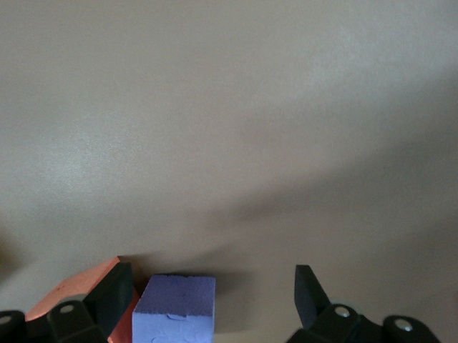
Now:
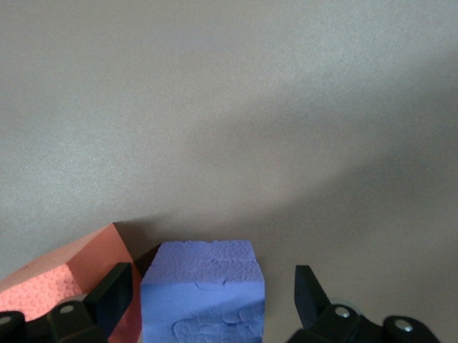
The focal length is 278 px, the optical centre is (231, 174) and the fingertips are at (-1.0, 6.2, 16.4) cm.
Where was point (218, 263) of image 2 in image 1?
[187, 298]
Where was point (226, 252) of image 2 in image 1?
[195, 288]
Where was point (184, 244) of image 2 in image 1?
[167, 277]
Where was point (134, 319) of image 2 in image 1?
[127, 339]
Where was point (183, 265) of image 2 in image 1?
[163, 297]
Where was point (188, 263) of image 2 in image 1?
[166, 296]
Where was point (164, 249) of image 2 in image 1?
[152, 282]
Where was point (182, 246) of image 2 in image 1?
[165, 279]
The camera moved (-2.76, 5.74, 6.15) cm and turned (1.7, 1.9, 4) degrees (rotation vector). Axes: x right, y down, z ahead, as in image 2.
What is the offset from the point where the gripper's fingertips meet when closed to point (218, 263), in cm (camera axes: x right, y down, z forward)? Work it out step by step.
Same point in image 1: (187, 298)
Lens distortion: small
Corrected for the turn = (187, 298) rotated by (-1.7, -1.9, -4) degrees = (186, 312)
Disparity in y = 312 − 263 = 49 px
Pixels from centre = 312 − 174 = 138 px
Depth = (focal length × move down − pixels from centre × move ahead) / disparity = (278 × 5.74 − 138 × 6.15) / 49 = (1595.72 − 848.7) / 49 = 747.02 / 49 = 15.2 cm
Right of the camera = (x − centre x) × depth / focal length = (218 − 231) × 15.2 / 278 = -0.7 cm
Down from the camera = (y − centre y) × depth / focal length = (263 − 174) × 15.2 / 278 = 4.9 cm
Offset = (right, down, depth) − fingertips = (-0.7, 4.9, 15.2) − (-1.0, 6.2, 16.4) = (0.3, -1.3, -1.2) cm
Between the fingers? maybe
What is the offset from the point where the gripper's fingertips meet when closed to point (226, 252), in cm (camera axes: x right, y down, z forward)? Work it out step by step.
Same point in image 1: (195, 288)
Lens distortion: small
Corrected for the turn = (195, 288) rotated by (-1.7, -1.9, -4) degrees = (194, 301)
Disparity in y = 301 − 252 = 49 px
Pixels from centre = 301 − 174 = 127 px
Depth = (focal length × move down − pixels from centre × move ahead) / disparity = (278 × 5.74 − 127 × 6.15) / 49 = (1595.72 − 781.05) / 49 = 814.67 / 49 = 16.6 cm
Right of the camera = (x − centre x) × depth / focal length = (226 − 231) × 16.6 / 278 = -0.3 cm
Down from the camera = (y − centre y) × depth / focal length = (252 − 174) × 16.6 / 278 = 4.7 cm
Offset = (right, down, depth) − fingertips = (-0.3, 4.7, 16.6) − (-1.0, 6.2, 16.4) = (0.7, -1.5, 0.2) cm
Between the fingers? maybe
